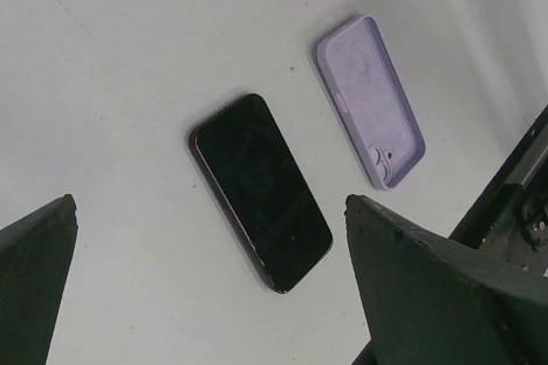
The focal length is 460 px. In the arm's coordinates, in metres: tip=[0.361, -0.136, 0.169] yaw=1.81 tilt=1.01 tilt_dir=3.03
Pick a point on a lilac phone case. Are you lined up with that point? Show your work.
Lilac phone case: pixel (361, 80)
Going straight down, the gripper lands at: (96, 189)
Error right in the image ~ 0.233 m
Error up in the image ~ 0.088 m
Image right, in the arm's axes = (cos(yaw), sin(yaw)) = (cos(1.81), sin(1.81)) = (-0.237, 0.972)
Image up, in the arm's axes = (-sin(yaw), cos(yaw)) = (-0.972, -0.237)
Move = error right * image right + error up * image up = 0.233 * (-0.237, 0.972) + 0.088 * (-0.972, -0.237) = (-0.141, 0.206) m
Goal = tip + move = (0.361, -0.136) + (-0.141, 0.206) = (0.220, 0.070) m
Distance to move = sqrt((-0.141)**2 + 0.206**2) = 0.250 m
Lined up (within 0.02 m)? 0.250 >= 0.02, so no
